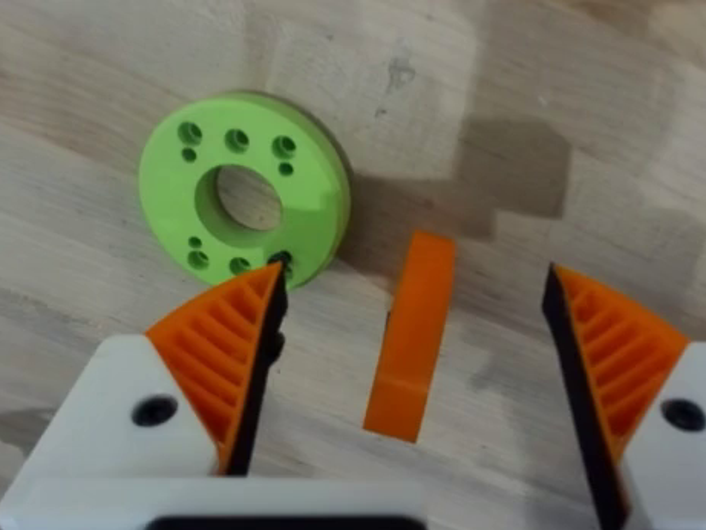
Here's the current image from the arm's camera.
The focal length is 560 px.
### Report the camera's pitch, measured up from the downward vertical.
29 degrees

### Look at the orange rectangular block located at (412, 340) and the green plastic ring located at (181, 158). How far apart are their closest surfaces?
3 centimetres

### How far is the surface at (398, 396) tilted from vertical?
63 degrees

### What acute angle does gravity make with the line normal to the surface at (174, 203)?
2 degrees

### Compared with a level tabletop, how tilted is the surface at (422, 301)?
68 degrees

